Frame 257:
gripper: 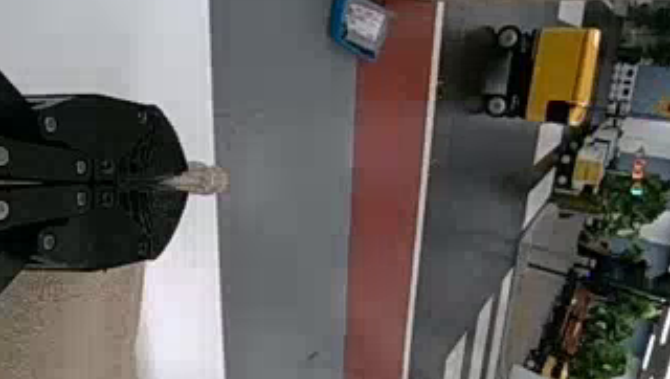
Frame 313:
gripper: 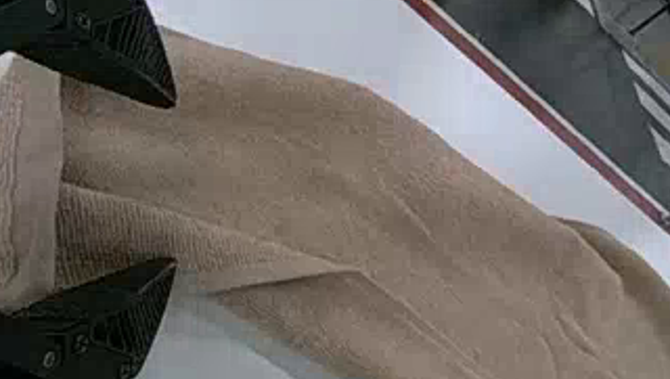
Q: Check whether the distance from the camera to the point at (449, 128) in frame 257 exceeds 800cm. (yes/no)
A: No.
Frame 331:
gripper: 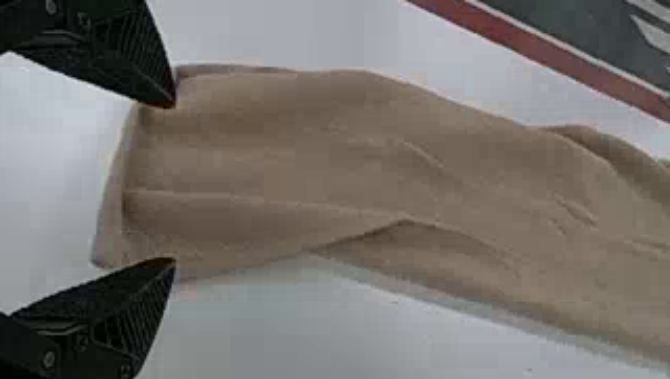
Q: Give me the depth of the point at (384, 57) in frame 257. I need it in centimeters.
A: Estimated at 226cm.
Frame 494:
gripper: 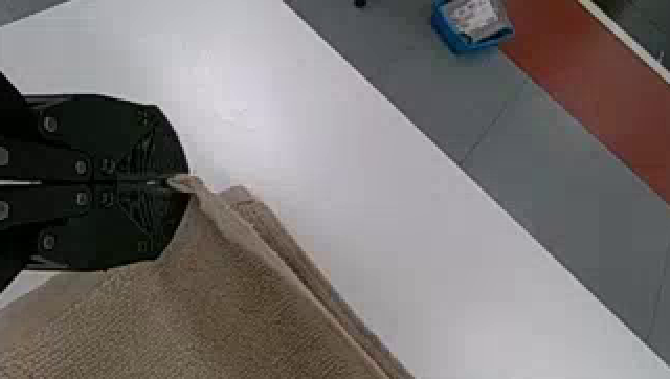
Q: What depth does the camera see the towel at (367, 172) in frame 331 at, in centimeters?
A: It's about 35cm away.
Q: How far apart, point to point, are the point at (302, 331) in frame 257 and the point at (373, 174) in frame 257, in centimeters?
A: Roughly 87cm.
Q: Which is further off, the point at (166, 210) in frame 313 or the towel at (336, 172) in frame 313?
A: The towel at (336, 172) in frame 313.
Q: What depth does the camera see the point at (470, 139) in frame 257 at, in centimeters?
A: About 362cm.
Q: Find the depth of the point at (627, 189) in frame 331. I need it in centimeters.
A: 49cm.
